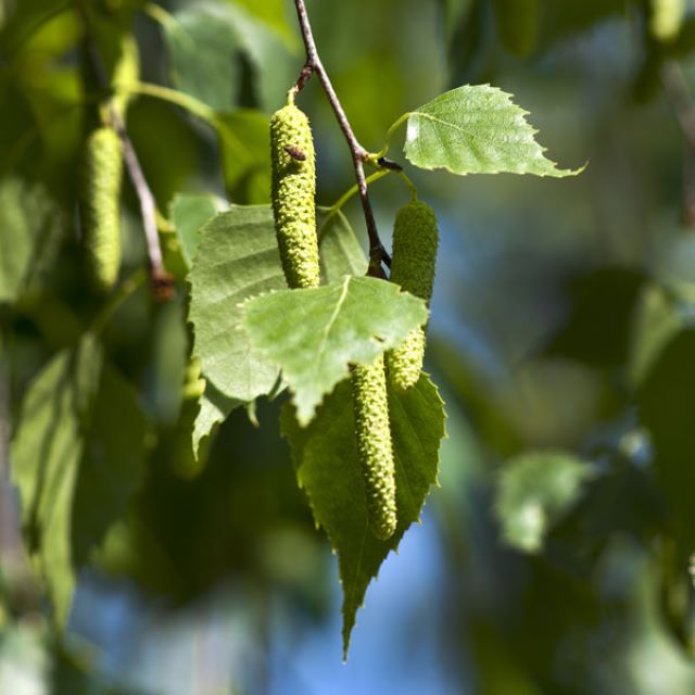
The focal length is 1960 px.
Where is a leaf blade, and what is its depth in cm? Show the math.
Position in the image: (346, 487)
Edges: (344, 654), (390, 389)
Apparent size = √((390 − 344)² + (654 − 389)²) = 269 px
Physical size ≈ 4.0 cm
Distance = focal length × physical size ÷ apparent size = 1960 × 4.0 ÷ 269 = 29.1 cm
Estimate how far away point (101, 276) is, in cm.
34.7
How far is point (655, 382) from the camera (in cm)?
41.0
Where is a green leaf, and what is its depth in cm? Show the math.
Position in the image: (74, 462)
Edges: (57, 620), (89, 336)
Apparent size = √((89 − 57)² + (620 − 336)²) = 286 px
Physical size ≈ 5.2 cm
Distance = focal length × physical size ÷ apparent size = 1960 × 5.2 ÷ 286 = 35.6 cm
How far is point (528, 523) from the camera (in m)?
0.452
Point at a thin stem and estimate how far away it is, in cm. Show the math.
Position in the image: (345, 199)
Edges: (316, 232), (387, 171)
Apparent size = √((387 − 316)² + (232 − 171)²) = 94 px
Physical size ≈ 1.4 cm
Distance = focal length × physical size ÷ apparent size = 1960 × 1.4 ÷ 94 = 29.2 cm
